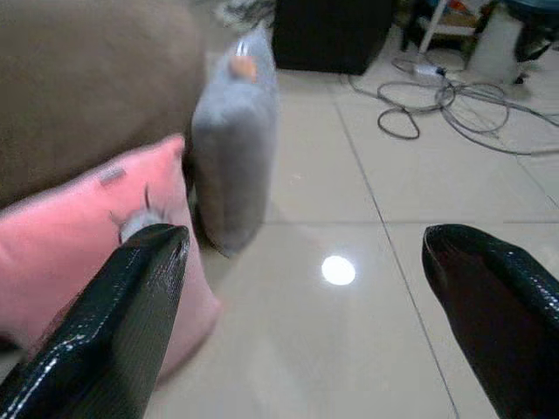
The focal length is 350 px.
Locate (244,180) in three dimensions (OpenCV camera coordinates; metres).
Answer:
(-0.055, -0.041, 0.574)

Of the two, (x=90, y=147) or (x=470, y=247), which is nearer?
(x=470, y=247)

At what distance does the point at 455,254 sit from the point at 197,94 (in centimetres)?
59.3

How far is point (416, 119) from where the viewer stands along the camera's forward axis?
122.0 cm

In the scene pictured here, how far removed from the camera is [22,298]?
32.6cm

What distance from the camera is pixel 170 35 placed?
0.59 meters

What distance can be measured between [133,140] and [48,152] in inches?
4.08

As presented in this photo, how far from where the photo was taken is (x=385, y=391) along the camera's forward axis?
0.60 m

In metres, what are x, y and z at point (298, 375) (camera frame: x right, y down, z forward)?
(0.035, 0.291, 0.608)

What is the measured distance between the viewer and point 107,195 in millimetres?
358

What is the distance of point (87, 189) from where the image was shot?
355 millimetres

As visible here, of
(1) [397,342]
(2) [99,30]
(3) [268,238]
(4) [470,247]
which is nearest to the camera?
(4) [470,247]

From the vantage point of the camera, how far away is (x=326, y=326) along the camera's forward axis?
67.4cm

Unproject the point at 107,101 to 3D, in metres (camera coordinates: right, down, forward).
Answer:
(-0.216, -0.132, 0.452)

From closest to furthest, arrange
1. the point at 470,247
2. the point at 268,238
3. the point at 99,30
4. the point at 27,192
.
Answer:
the point at 470,247 → the point at 27,192 → the point at 99,30 → the point at 268,238

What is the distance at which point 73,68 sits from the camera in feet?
1.49

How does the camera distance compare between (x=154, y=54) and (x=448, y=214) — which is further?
(x=448, y=214)

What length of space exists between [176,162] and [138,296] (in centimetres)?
37.0

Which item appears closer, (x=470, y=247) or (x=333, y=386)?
(x=470, y=247)

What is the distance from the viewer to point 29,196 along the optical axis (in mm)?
382

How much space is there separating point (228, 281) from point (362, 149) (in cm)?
59.2

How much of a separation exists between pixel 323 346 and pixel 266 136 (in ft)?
1.28

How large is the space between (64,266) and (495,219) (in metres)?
0.96
